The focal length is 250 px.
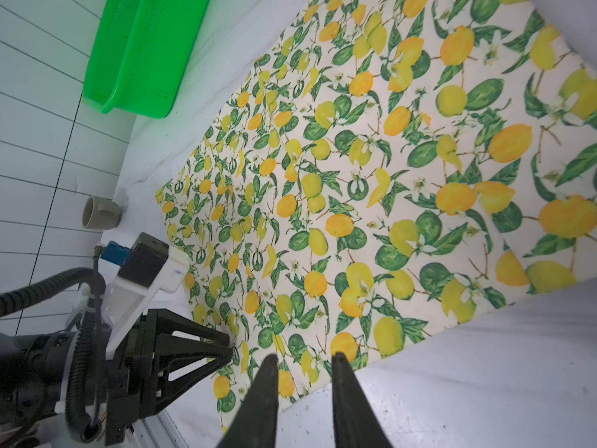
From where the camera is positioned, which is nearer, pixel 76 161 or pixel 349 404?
pixel 349 404

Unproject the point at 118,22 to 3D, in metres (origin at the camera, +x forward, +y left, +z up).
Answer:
(0.541, 0.385, 0.404)

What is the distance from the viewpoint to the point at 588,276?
13.7 cm

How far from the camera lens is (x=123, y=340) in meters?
0.220

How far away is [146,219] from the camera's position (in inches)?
18.82

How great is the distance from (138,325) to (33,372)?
0.232 feet

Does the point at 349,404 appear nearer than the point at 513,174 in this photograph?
Yes

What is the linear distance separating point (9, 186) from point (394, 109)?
0.725 meters

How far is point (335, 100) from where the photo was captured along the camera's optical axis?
0.853ft

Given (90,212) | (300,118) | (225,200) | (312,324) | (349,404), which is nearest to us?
(349,404)

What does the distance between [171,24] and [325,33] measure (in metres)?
0.308

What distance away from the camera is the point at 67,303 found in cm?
62.4

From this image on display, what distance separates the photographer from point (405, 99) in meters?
0.217

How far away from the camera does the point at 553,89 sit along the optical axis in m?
0.158

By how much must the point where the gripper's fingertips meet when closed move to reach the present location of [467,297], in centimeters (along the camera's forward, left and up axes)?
(7.3, -11.4, 0.3)

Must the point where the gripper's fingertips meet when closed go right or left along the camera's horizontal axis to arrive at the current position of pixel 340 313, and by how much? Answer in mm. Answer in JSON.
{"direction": "right", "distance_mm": 35}

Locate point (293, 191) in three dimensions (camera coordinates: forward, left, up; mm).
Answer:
(274, 5, 33)

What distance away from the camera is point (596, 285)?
0.134 m

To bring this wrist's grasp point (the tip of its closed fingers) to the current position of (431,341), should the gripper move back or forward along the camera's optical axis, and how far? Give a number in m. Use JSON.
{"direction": "forward", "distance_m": 0.082}

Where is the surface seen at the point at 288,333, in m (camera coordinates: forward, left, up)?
(0.248, 0.010, -0.101)

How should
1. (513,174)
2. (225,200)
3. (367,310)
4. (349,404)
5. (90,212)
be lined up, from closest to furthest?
(349,404) < (513,174) < (367,310) < (225,200) < (90,212)

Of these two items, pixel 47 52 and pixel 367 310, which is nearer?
pixel 367 310

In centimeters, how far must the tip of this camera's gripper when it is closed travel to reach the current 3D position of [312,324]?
14.5

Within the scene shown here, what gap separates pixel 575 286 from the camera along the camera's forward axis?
0.139m

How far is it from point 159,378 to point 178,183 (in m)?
0.281

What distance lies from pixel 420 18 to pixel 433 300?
0.747ft

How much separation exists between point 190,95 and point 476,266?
1.617 feet
